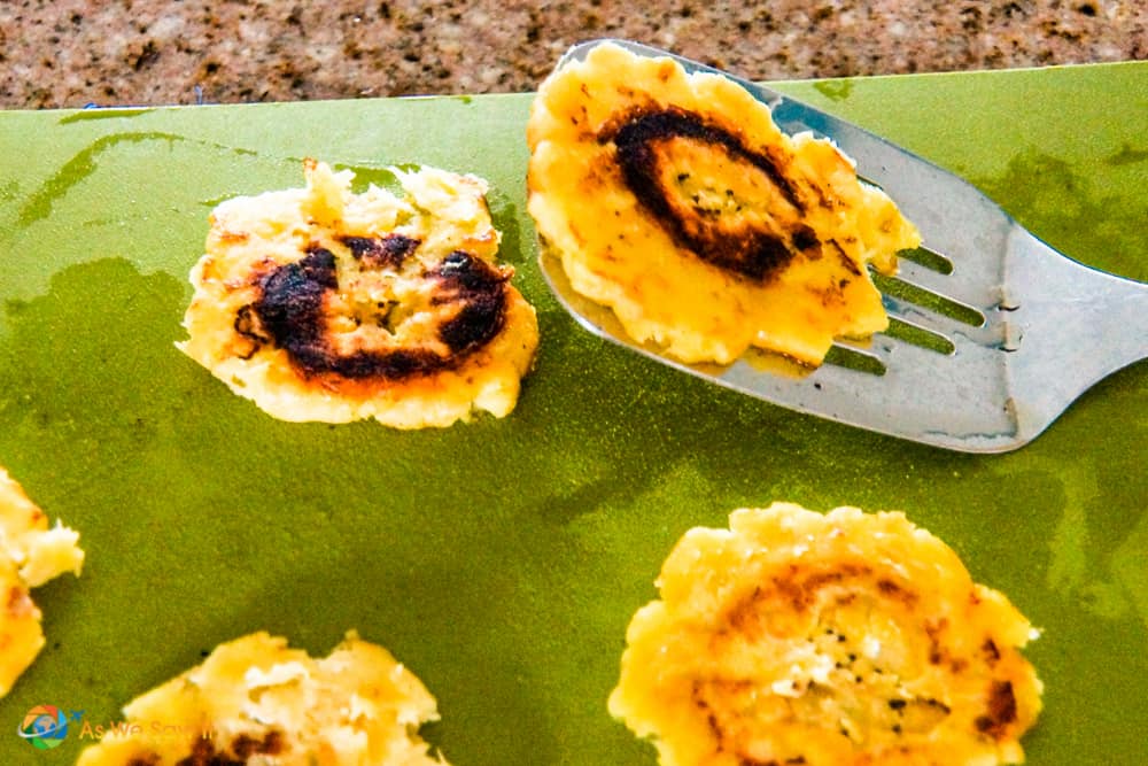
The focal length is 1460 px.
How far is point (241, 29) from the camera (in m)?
0.309
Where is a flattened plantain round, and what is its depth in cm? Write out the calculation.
Pixel: (363, 302)
Edge pixels: (194, 281), (535, 319)
Apparent span = sqrt((535 - 194)**2 + (319 - 281)**2) = 343 px
Real span ~ 6.2 cm
Depth = focal length * real span / apparent span = 1460 * 6.2 / 343 = 26.4 cm
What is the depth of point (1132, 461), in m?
0.268
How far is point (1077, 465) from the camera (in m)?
0.267
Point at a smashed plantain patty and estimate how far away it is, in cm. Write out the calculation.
Pixel: (703, 213)
Edge pixels: (530, 113), (885, 316)
Apparent span = sqrt((885 - 530)**2 + (316 - 113)**2) = 409 px
Real span ~ 7.2 cm
Depth = focal length * real span / apparent span = 1460 * 7.2 / 409 = 25.7 cm
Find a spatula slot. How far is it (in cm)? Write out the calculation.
Pixel: (928, 300)
Edge pixels: (869, 272), (984, 322)
Apparent span = sqrt((984 - 869)**2 + (322 - 272)**2) = 125 px
Real span ~ 2.3 cm
Depth = focal length * real span / apparent span = 1460 * 2.3 / 125 = 26.9 cm
